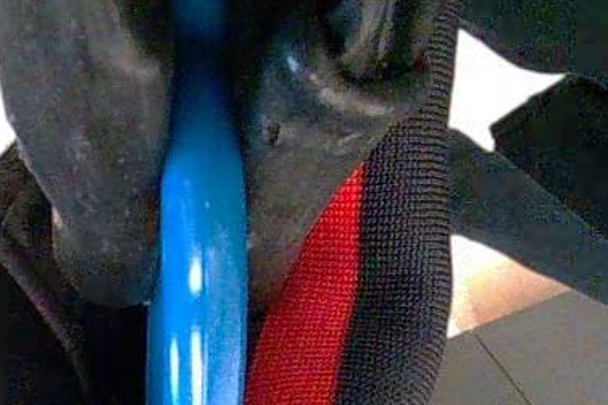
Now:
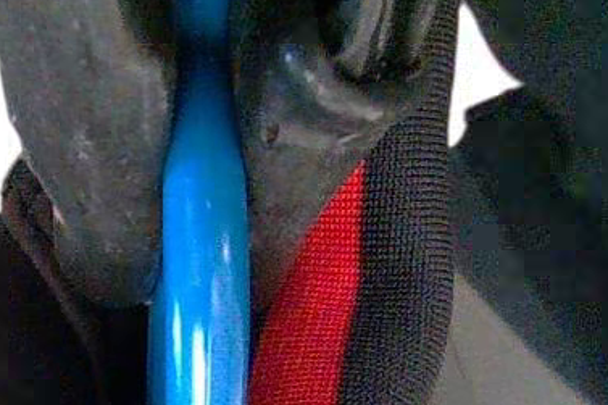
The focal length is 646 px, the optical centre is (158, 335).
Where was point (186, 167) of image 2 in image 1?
moved
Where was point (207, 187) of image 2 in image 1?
moved
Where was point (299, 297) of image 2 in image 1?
moved
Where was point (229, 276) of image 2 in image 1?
moved
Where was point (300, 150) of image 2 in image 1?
on the gripper
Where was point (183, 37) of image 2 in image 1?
on the gripper
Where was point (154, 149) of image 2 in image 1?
on the gripper
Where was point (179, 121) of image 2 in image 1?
on the gripper
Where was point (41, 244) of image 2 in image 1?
on the gripper
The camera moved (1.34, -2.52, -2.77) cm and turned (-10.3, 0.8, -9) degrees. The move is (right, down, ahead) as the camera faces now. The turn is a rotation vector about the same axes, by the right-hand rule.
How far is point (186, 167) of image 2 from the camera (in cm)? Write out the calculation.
Same point in image 1: it moved, so can't triangulate
Estimated depth: about 6.1 cm
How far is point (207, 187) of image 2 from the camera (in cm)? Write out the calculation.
Same point in image 1: it moved, so can't triangulate
Estimated depth: about 6.1 cm
